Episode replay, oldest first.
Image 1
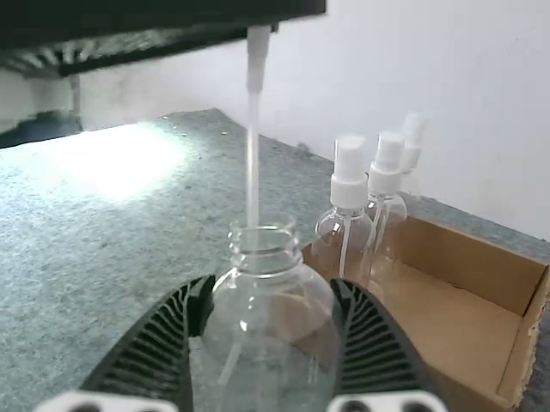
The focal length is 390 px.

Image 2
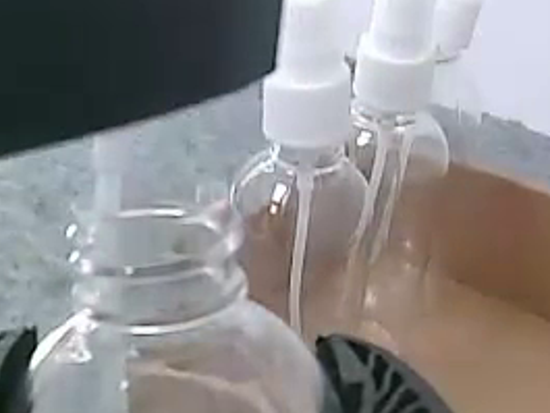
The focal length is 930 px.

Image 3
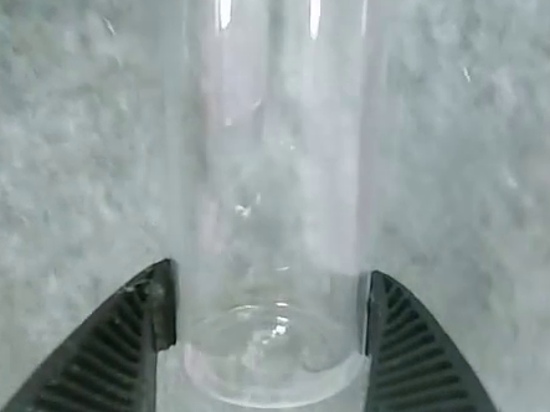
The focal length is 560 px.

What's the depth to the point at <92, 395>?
The depth is 3.6 inches.
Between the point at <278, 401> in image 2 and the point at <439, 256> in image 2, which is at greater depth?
Farther: the point at <439, 256> in image 2
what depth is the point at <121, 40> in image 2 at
Roughly 2.7 inches from the viewpoint.
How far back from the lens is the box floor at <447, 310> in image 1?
Approximately 12.4 inches.
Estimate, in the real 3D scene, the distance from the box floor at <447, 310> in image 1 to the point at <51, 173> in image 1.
Approximately 18.7 inches.
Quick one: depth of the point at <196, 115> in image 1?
I'd estimate 28.6 inches.
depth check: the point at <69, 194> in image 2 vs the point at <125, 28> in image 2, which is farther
Looks like the point at <69, 194> in image 2.
